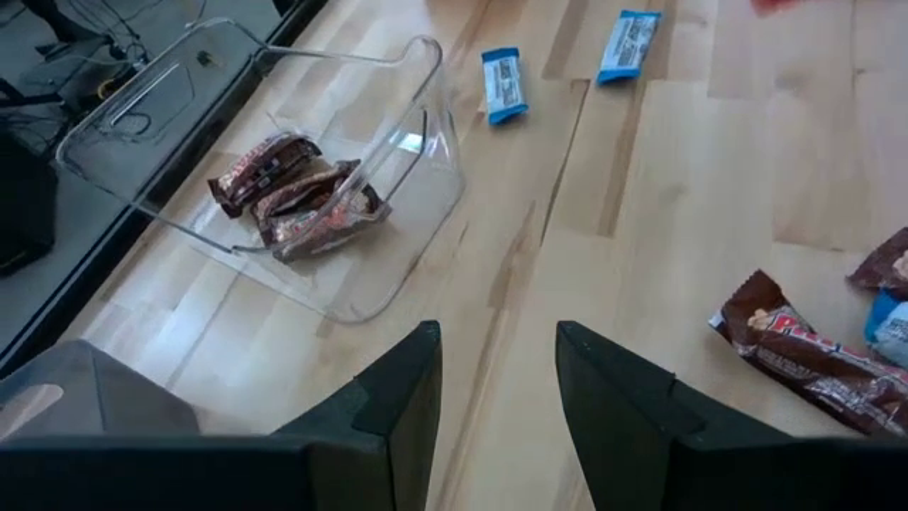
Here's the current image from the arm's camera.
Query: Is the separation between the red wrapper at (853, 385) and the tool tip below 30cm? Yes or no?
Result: Yes.
